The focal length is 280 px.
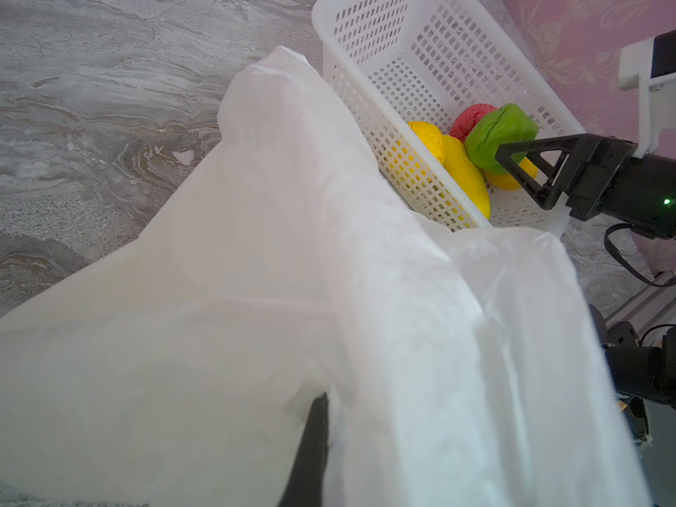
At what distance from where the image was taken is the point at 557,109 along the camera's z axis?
1.283 ft

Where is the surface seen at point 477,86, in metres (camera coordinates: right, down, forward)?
(0.208, -0.235, 0.430)

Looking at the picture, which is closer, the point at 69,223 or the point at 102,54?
the point at 69,223

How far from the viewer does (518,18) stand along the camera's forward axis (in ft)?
2.237

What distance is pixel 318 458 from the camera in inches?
2.55

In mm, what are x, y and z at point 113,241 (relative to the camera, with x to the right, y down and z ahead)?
(-214, -11, 264)

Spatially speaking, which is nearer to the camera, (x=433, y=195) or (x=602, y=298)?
(x=433, y=195)

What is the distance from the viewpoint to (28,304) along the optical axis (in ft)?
0.741

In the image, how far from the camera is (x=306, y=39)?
409 mm

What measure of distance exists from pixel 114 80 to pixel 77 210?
0.146 metres

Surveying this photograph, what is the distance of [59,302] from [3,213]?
9.3 cm

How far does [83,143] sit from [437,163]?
356 mm

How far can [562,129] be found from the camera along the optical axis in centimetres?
39.9

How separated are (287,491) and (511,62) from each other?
1.653 ft

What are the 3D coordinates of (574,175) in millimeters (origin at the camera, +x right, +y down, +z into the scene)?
(210, -65, 259)

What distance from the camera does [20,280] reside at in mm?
233

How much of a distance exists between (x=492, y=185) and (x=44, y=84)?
55.9 centimetres

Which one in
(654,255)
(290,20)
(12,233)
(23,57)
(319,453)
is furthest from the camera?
(654,255)

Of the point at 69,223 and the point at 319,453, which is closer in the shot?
the point at 319,453

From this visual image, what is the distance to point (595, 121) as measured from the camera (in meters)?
0.618

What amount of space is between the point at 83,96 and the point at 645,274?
912mm

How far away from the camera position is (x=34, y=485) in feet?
0.685

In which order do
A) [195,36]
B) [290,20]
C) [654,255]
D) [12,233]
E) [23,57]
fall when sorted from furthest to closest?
[654,255] > [290,20] > [195,36] > [23,57] > [12,233]
